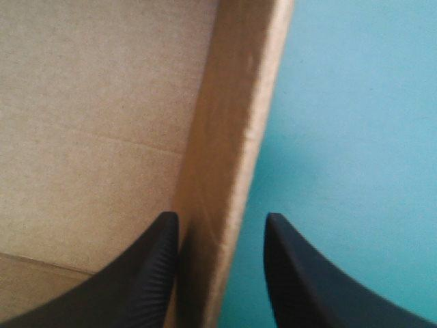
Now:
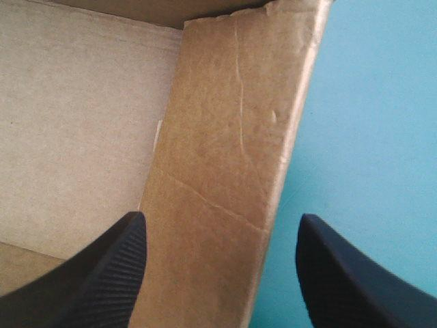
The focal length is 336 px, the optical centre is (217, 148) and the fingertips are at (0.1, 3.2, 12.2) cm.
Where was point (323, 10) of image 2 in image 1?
out of view
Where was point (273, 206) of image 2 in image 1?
[235, 208]
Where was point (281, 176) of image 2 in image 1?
[248, 161]
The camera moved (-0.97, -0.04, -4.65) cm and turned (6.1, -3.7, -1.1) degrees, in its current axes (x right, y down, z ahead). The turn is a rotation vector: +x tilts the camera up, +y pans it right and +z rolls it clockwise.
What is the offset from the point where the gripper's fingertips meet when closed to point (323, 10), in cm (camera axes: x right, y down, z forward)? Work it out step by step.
Same point in image 1: out of view, so can't triangulate
Depth ~ 11.5 cm
Right of the camera = (x - centre x) * depth / focal length = (323 - 217) * 11.5 / 336 = 3.6 cm
Down from the camera = (y - centre y) * depth / focal length = (10 - 148) * 11.5 / 336 = -4.7 cm
Offset = (right, down, depth) - fingertips = (3.6, -4.7, 11.5) - (0.1, 3.2, 12.2) = (3.5, -7.9, -0.7) cm
Would closing now pinch that exact spot? no
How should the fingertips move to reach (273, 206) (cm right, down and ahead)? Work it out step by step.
Same point in image 1: (235, 208)
Lens distortion: small
Corrected for the turn = (235, 208) rotated by (-6.1, 3.7, 1.1) degrees = (256, 247)
Disparity in y = 247 - 206 = 41 px
Pixels from centre = 247 - 148 = 99 px
Depth = (focal length * move down - pixels from centre * move ahead) / disparity = (336 * (-0.04) - 99 * (-4.65)) / 41 = (-13.44 - (-460.35)) / 41 = 446.91 / 41 = 10.9 cm
Right of the camera = (x - centre x) * depth / focal length = (273 - 217) * 10.9 / 336 = 1.8 cm
Down from the camera = (y - centre y) * depth / focal length = (206 - 148) * 10.9 / 336 = 1.9 cm
Offset = (right, down, depth) - fingertips = (1.8, 1.9, 10.9) - (0.1, 3.2, 12.2) = (1.7, -1.3, -1.3) cm
Would closing now pinch that exact spot? maybe
